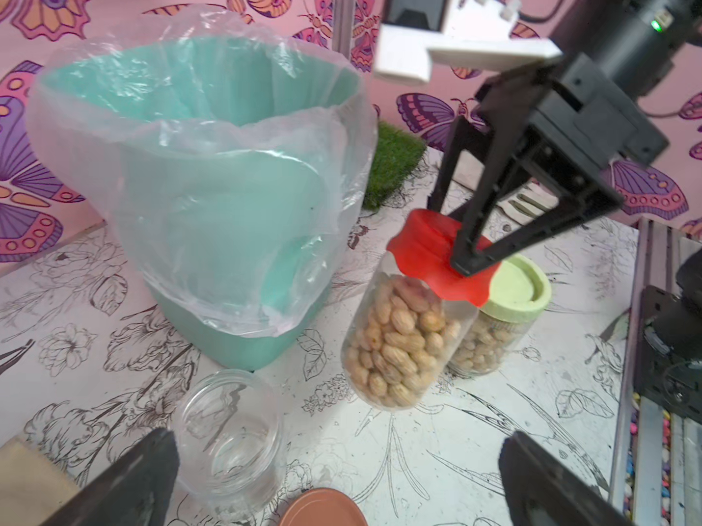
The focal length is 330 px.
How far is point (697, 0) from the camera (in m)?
0.15
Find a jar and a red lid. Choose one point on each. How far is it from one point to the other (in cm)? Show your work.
Jar: at (520, 288), depth ≈ 31.3 cm
Red lid: at (422, 246), depth ≈ 20.2 cm
Difference across the image ≈ 12.5 cm
Depth difference = 31.3 − 20.2 = 11.1 cm
Total distance = √(difference across the image² + depth difference²) = √(12.5² + 11.1²) = 16.7 cm
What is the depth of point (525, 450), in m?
0.08
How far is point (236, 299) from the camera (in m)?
0.25
